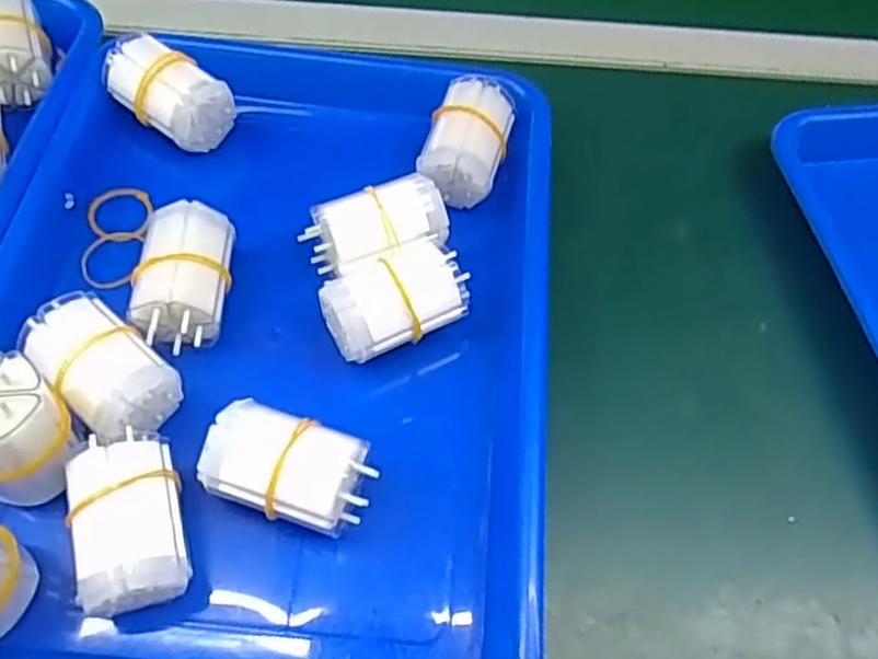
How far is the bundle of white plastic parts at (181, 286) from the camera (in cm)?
34.2
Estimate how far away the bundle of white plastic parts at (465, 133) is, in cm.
39.9
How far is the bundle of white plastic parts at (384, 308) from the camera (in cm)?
34.3
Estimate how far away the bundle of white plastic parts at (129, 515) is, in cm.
28.7
